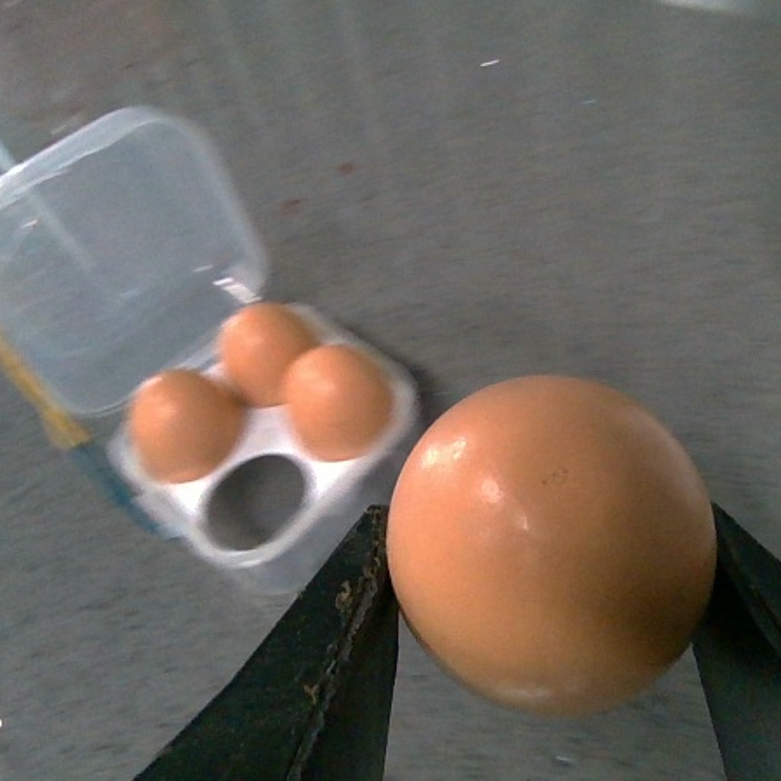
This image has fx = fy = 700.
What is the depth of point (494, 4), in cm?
57.5
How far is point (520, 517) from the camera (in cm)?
7.6
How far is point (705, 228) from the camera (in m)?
0.35
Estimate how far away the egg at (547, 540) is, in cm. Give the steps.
Actual size: about 3.9 cm
Endpoints: (433, 426), (670, 663)
Size in pixels = sqrt((670 - 433)^2 + (663 - 426)^2) = 335 px
Distance = focal length * actual size / size in pixels = 700 * 3.9 / 335 = 8.1 cm
